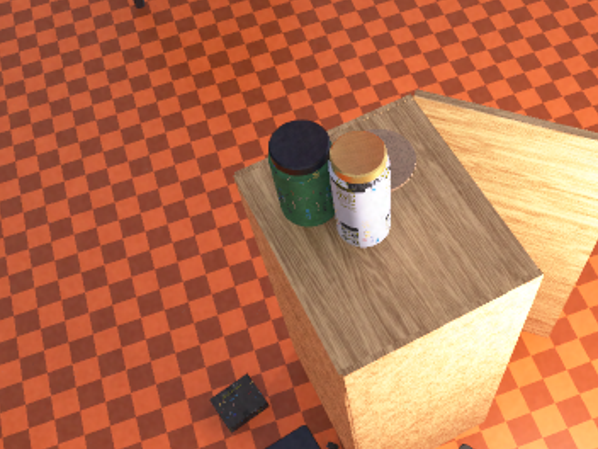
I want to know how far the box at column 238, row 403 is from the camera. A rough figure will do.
138 centimeters
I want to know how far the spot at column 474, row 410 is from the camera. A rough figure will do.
121 centimeters
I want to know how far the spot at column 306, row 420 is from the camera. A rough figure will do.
137 centimeters
